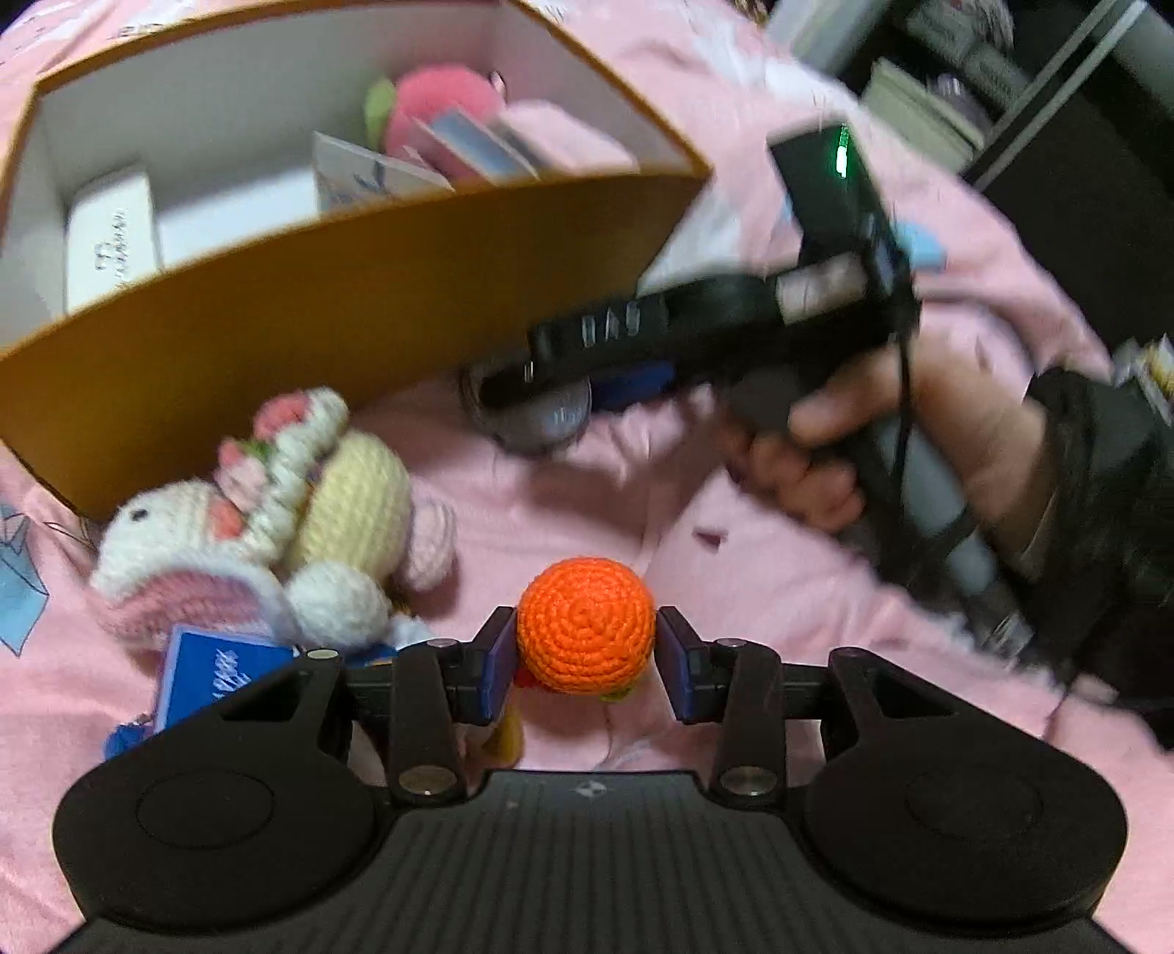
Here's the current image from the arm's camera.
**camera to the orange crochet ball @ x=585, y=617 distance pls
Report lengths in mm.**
It's about 127 millimetres away.

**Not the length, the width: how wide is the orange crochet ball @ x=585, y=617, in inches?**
Best guess: 1.3 inches.

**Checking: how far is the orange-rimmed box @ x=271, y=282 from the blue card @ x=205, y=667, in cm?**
Straight line: 11.4 centimetres.

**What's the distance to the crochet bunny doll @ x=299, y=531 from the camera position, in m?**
Roughly 0.144 metres from the viewpoint.

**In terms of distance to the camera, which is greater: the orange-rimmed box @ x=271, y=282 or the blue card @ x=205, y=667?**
It would be the orange-rimmed box.

